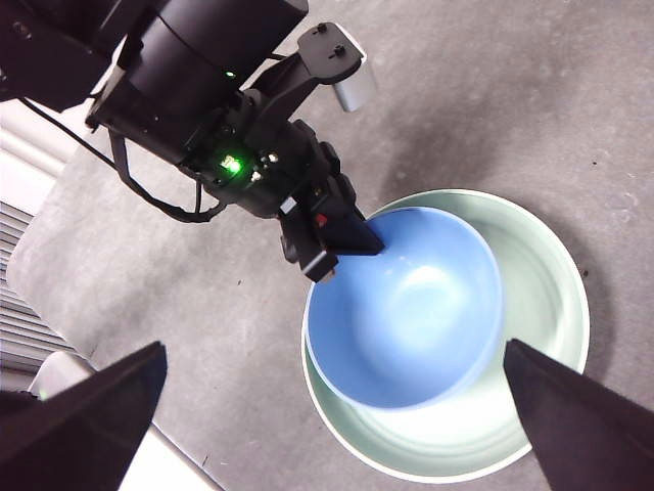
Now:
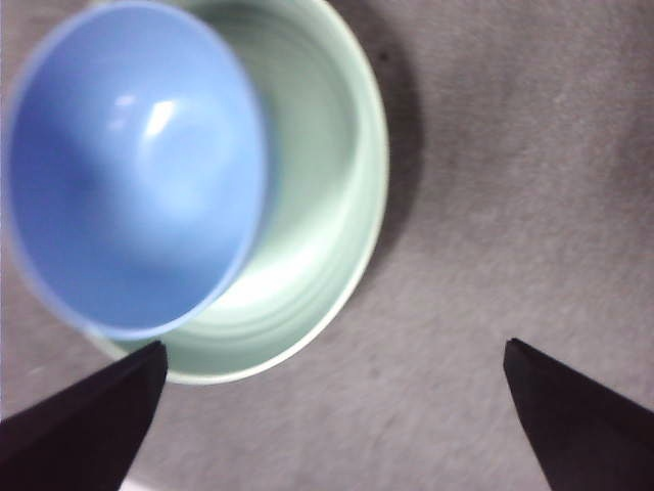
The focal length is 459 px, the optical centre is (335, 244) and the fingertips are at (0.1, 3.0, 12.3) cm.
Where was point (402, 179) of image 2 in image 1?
[594, 361]
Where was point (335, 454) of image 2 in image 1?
out of view
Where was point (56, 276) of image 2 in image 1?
[321, 359]
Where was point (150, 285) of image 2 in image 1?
[378, 385]
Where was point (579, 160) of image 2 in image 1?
out of view
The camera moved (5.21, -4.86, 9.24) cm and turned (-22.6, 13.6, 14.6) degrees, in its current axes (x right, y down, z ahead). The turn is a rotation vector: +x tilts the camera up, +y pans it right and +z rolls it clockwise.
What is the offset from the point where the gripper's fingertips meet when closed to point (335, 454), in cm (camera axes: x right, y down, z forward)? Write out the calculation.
In image 1: out of view, so can't triangulate
Depth: about 23.3 cm
Right of the camera = (x - centre x) * depth / focal length = (335 - 335) * 23.3 / 459 = 0.0 cm
Down from the camera = (y - centre y) * depth / focal length = (454 - 244) * 23.3 / 459 = 10.7 cm
From the fingertips = (right, down, depth) - fingertips = (0.0, 10.7, 23.3) - (0.1, 3.0, 12.3) = (-0.1, 7.7, 11.0) cm
If I closed now, would that point be between the fingertips? no
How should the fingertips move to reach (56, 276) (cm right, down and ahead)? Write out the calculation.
In image 1: (321, 359)
Lens distortion: small
Corrected for the turn = (321, 359) rotated by (22.6, -13.6, -14.6) degrees = (217, 191)
Parallax in x = 217 - 56 = 161 px
Pixels from centre = 217 - 335 = -118 px
Depth = (focal length * move right - pixels from centre * move ahead) / parallax = (459 * 5.21 - (-118) * 9.24) / 161 = (2391.39 - (-1090.32)) / 161 = 3481.71 / 161 = 21.6 cm
Right of the camera = (x - centre x) * depth / focal length = (56 - 335) * 21.6 / 459 = -13.1 cm
Down from the camera = (y - centre y) * depth / focal length = (276 - 244) * 21.6 / 459 = 1.5 cm
From the fingertips = (right, down, depth) - fingertips = (-13.1, 1.5, 21.6) - (0.1, 3.0, 12.3) = (-13.2, -1.5, 9.3) cm
If I closed now, would that point be between the fingertips? no
